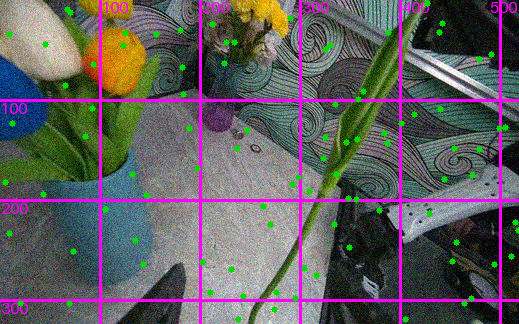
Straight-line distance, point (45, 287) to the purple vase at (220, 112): 51 cm.
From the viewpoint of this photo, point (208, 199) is 45 cm away.
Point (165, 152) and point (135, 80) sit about 39 cm from each other.
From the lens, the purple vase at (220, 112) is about 60 cm away.
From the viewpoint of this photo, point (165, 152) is 50 cm away.
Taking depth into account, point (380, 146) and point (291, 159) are 31 cm apart.
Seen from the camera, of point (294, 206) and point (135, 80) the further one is point (294, 206).
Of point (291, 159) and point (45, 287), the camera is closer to point (45, 287).
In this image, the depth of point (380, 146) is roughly 63 cm.
